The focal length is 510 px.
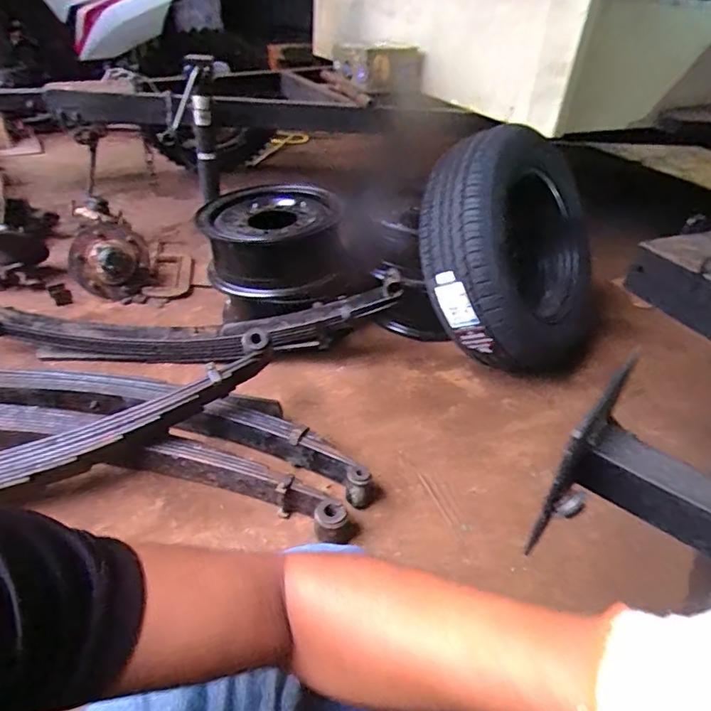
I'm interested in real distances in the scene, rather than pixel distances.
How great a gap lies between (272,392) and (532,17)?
1.29 metres

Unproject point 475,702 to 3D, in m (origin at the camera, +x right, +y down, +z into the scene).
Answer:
(0.054, 0.157, 0.229)

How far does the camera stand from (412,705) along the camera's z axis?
26.2cm

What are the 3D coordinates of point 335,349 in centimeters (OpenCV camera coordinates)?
(-5.9, -1.8, 147.8)

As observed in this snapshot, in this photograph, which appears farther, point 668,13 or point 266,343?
point 668,13

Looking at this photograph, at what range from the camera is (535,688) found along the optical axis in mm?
215

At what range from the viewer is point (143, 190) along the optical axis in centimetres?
222.8

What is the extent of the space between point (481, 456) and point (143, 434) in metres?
0.76

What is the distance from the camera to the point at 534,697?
213 millimetres

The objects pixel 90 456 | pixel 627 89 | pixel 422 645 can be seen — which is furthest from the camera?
pixel 627 89

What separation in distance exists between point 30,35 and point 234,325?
138.0 cm

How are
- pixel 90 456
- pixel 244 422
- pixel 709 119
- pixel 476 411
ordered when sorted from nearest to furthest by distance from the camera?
pixel 90 456 < pixel 244 422 < pixel 476 411 < pixel 709 119

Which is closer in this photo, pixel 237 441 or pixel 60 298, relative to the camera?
pixel 237 441

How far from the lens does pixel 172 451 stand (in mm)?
1058

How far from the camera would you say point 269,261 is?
1.33 m

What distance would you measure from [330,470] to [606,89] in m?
1.34

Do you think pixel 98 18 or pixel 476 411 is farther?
pixel 98 18

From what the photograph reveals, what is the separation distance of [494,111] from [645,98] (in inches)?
18.21

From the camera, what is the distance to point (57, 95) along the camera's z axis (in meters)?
1.38

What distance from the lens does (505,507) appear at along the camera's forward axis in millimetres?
1154

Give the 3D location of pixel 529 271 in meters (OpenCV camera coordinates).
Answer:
(0.525, -0.252, 1.533)

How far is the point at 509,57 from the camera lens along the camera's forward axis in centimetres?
157.8

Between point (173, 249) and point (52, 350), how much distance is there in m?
0.76
